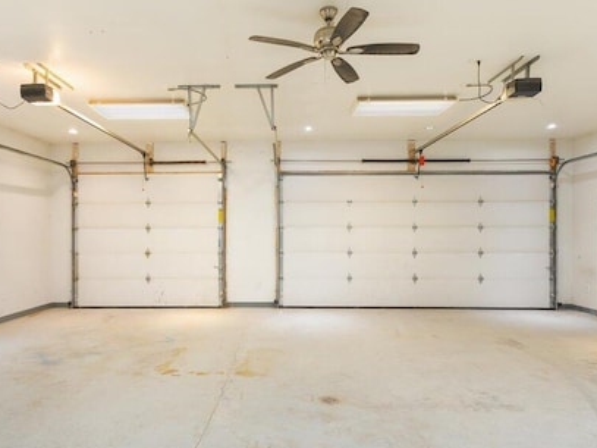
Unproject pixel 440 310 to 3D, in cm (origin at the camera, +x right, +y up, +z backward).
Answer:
(255, -159, -704)

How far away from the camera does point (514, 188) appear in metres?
7.26

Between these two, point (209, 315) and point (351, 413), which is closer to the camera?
point (351, 413)

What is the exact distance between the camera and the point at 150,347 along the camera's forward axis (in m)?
4.51

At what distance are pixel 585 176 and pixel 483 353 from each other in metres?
4.46

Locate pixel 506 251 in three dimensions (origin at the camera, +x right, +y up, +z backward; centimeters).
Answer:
(379, -53, -724)

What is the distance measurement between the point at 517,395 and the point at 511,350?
4.84 ft

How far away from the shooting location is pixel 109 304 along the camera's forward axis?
6.91 metres

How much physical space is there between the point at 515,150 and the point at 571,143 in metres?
1.03

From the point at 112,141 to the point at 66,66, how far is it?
11.1 ft

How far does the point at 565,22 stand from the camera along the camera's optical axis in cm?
327

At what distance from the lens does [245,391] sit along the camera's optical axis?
129 inches

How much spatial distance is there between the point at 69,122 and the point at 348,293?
5511mm

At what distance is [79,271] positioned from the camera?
6.88m

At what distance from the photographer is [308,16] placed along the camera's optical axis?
9.81ft

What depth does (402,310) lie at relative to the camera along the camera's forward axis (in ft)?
23.0

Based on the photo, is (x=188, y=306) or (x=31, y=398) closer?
(x=31, y=398)

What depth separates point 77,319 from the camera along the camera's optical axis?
19.5 feet

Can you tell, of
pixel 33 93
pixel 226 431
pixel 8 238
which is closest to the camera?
pixel 226 431

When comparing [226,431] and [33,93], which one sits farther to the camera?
[33,93]

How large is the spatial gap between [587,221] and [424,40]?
549 cm

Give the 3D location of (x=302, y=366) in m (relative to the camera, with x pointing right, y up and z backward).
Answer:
(0.03, -1.50, -3.95)

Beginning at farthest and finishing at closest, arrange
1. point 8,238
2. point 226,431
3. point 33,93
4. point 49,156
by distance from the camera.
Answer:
point 49,156, point 8,238, point 33,93, point 226,431
